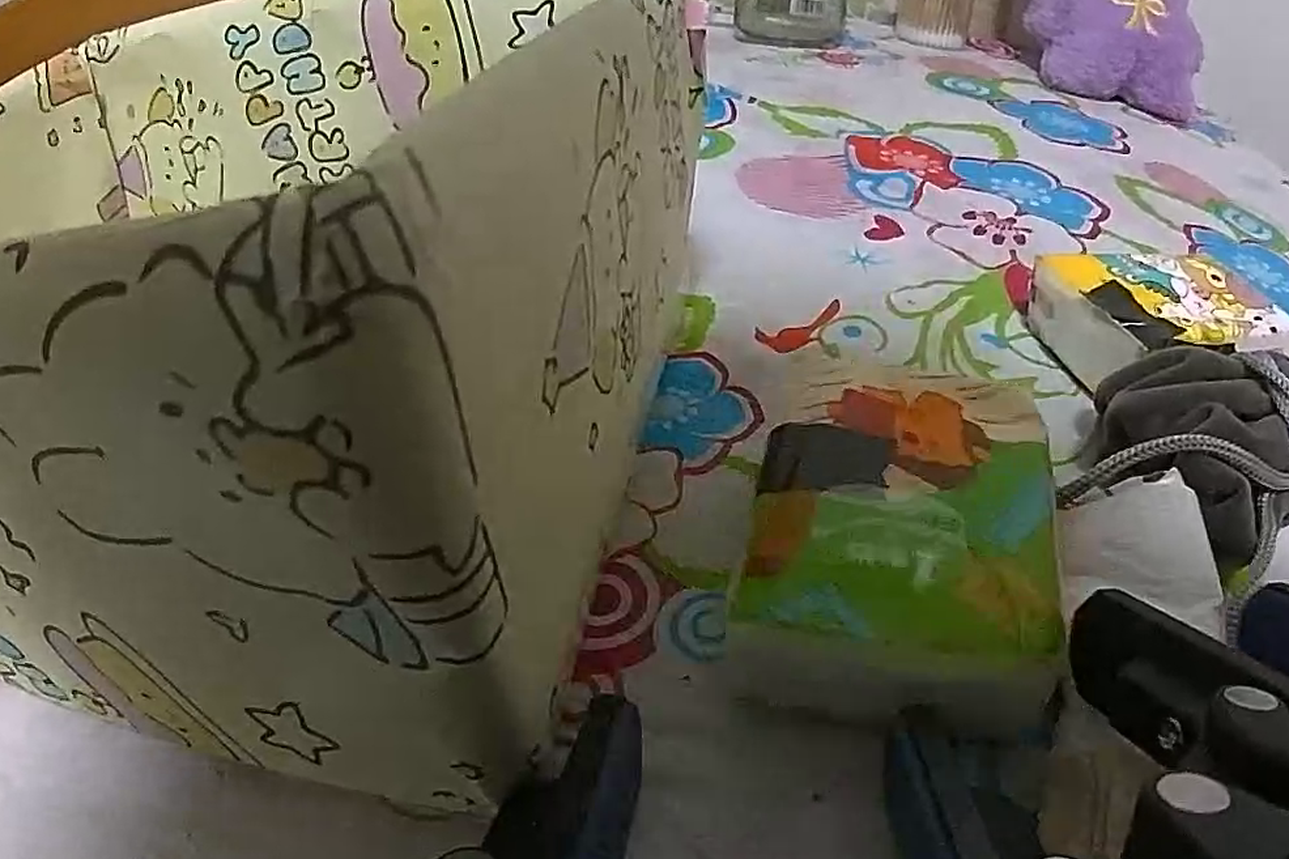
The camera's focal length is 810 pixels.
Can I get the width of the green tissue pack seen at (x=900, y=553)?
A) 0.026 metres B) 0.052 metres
B) 0.052 metres
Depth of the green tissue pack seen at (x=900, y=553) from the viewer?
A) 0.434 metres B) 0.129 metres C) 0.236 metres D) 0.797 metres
B) 0.129 metres
